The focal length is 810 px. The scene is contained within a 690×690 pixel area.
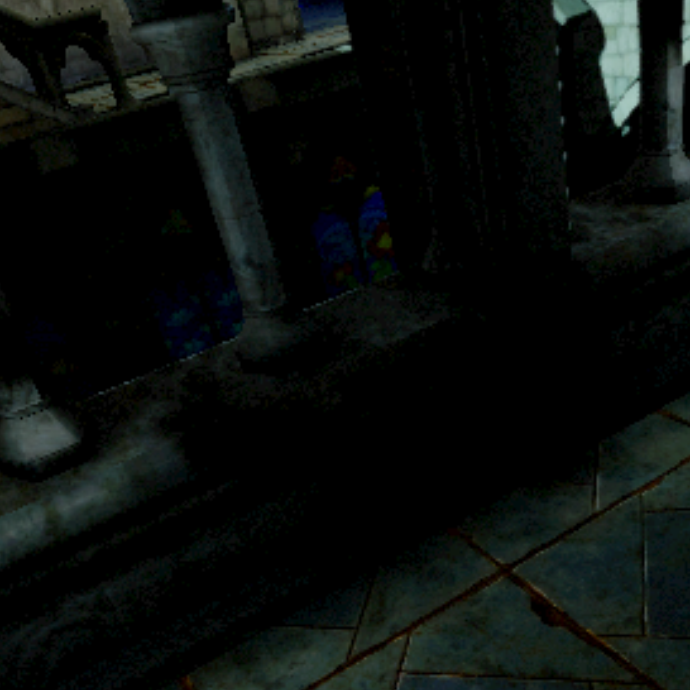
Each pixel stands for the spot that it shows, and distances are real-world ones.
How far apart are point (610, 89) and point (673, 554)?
1481 centimetres

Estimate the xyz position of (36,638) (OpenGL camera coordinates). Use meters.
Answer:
(-1.17, -1.13, -3.07)

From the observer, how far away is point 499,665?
2.87m

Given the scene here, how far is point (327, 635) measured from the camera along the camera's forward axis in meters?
3.24

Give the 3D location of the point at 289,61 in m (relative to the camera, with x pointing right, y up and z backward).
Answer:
(-0.80, 4.39, -14.25)

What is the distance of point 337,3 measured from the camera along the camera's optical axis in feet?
75.8

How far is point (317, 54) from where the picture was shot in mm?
14416

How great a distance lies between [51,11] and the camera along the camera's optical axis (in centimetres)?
1748

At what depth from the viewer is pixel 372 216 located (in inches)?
1351

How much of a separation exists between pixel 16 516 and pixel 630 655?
87.8 inches

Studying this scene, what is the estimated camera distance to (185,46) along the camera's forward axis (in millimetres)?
2891

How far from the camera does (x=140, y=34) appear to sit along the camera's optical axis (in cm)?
291

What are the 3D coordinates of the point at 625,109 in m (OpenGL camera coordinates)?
(5.45, 4.36, -16.10)

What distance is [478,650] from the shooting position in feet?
9.72
